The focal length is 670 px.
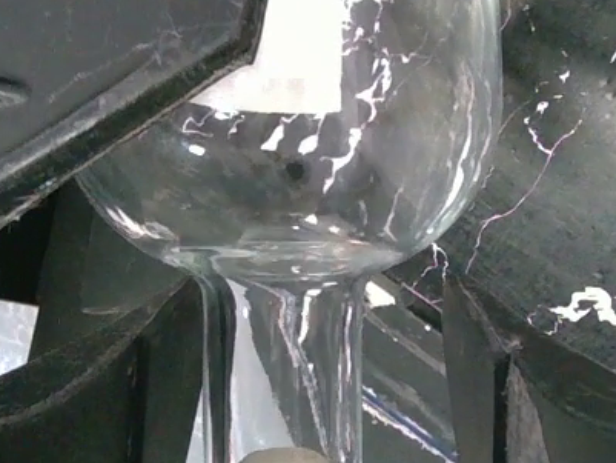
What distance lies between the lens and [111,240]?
0.19m

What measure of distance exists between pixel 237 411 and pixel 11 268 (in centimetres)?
8.7

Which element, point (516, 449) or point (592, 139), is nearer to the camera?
point (516, 449)

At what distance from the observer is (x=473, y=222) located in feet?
0.85

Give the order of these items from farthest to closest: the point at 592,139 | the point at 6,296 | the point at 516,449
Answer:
the point at 592,139 > the point at 6,296 > the point at 516,449

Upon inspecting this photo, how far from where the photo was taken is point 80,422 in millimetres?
78

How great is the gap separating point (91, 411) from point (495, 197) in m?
0.20

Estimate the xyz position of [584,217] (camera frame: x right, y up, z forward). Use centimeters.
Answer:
(10.1, 0.5, 23.5)

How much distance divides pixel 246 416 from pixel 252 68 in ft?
0.22

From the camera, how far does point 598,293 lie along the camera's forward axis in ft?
0.81

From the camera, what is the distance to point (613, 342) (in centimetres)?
25.4

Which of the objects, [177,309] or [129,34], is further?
[177,309]

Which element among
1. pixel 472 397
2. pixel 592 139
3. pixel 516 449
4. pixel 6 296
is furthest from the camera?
pixel 592 139

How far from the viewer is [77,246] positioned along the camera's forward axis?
19.6 centimetres

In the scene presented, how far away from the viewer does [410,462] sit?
0.35 metres

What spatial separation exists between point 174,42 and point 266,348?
0.205 ft

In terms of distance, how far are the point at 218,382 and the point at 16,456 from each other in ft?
0.23

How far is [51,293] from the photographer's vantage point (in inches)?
7.68

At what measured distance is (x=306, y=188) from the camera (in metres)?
0.11

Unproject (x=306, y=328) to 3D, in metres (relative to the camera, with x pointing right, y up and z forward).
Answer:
(0.000, -0.019, 0.130)

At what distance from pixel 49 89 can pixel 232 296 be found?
0.167 ft

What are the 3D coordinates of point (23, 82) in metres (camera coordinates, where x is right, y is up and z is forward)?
(-0.038, 0.020, 0.093)

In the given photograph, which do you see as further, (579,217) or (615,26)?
(579,217)
